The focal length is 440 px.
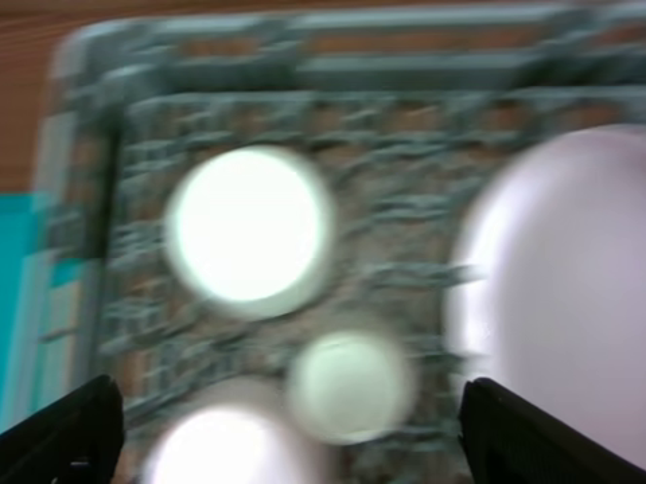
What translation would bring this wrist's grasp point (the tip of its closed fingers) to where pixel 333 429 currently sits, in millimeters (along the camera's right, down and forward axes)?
(12, 60, 126)

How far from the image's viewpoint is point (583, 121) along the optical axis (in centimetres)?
35.0

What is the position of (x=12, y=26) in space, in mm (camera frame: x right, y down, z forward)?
(-302, -211, 400)

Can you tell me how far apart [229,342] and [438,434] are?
0.537 feet

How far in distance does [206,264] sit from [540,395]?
9.13 inches

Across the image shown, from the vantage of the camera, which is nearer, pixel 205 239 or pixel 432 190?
pixel 205 239

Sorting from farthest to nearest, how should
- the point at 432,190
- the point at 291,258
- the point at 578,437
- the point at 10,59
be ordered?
the point at 10,59, the point at 432,190, the point at 291,258, the point at 578,437

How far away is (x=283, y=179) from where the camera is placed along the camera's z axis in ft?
0.885

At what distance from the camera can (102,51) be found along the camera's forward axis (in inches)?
11.47

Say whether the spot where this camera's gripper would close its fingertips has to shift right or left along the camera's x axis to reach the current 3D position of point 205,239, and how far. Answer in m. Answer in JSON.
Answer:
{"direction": "left", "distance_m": 0.065}

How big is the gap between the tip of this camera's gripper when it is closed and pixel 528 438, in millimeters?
46

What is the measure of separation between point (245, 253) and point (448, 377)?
0.173m

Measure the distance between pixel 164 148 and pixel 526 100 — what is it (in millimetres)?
293

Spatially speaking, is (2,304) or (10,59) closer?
(2,304)

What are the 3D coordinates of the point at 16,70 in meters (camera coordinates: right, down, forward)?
(-0.292, -0.164, 0.392)

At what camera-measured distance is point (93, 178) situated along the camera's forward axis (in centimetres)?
35.0

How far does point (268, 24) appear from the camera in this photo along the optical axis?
0.278 metres

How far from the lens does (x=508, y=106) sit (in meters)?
0.350

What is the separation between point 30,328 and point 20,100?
229 millimetres

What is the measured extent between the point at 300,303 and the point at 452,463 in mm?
153

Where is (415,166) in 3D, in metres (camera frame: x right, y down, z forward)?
(0.071, -0.060, 0.348)

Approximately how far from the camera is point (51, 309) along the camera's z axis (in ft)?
1.026

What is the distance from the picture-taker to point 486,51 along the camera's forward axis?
31.0cm

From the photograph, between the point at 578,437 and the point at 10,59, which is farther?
the point at 10,59

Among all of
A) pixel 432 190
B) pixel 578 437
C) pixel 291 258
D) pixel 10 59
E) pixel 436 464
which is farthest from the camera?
pixel 10 59

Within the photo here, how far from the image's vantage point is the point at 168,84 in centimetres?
33.2

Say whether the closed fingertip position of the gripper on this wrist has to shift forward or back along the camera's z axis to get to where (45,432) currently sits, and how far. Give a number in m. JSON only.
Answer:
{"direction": "back", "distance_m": 0.031}
